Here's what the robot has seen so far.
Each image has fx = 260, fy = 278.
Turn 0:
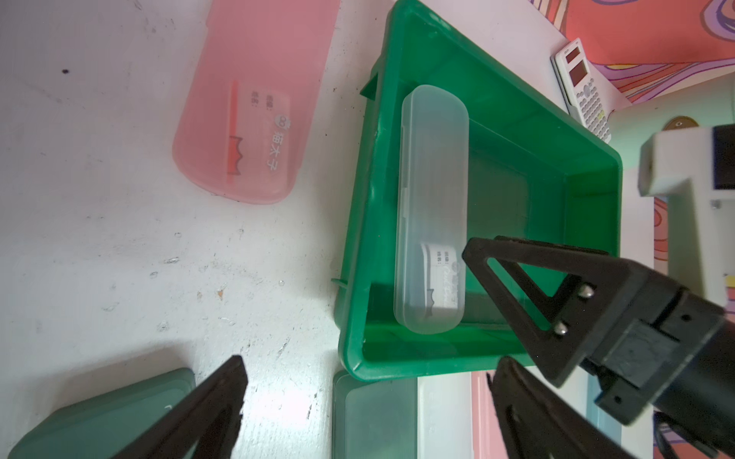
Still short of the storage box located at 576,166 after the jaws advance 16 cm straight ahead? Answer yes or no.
Yes

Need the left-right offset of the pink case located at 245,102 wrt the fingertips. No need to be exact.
Left by 8 cm

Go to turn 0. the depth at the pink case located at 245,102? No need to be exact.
17 cm

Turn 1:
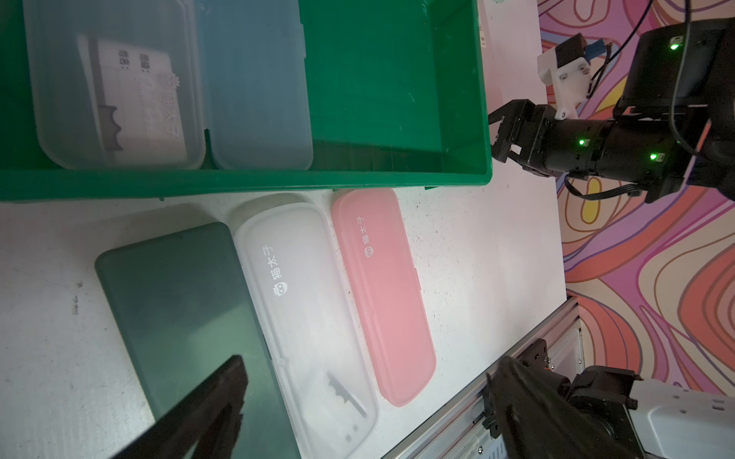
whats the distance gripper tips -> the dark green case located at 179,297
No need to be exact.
13 cm

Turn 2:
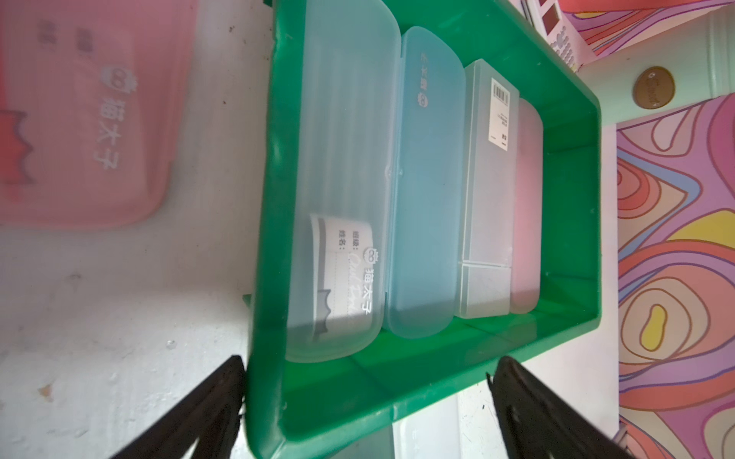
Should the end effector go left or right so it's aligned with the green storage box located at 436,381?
Right

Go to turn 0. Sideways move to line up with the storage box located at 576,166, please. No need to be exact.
Right by 29 cm

